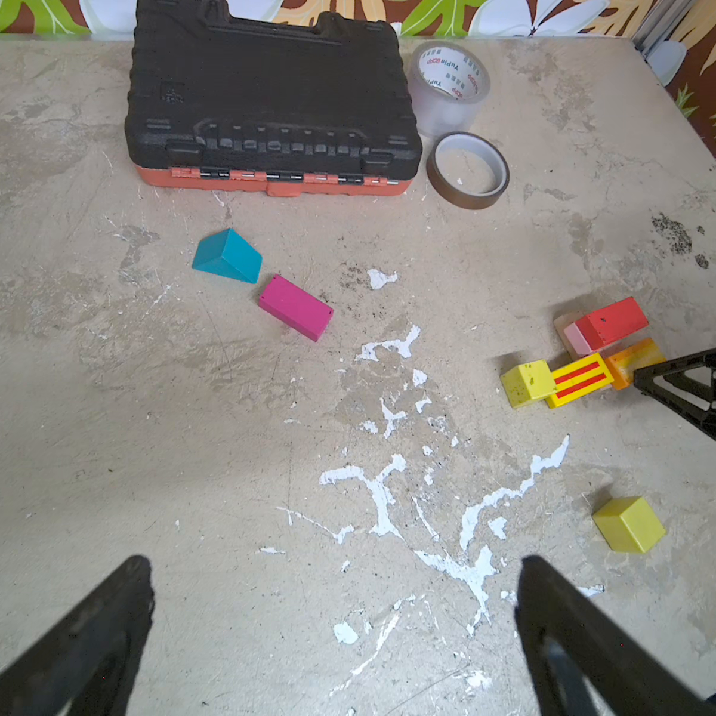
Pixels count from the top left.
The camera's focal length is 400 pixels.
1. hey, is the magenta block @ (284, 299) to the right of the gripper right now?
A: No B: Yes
A
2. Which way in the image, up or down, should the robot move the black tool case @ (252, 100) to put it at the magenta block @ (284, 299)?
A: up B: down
B
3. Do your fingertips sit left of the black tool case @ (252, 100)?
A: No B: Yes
A
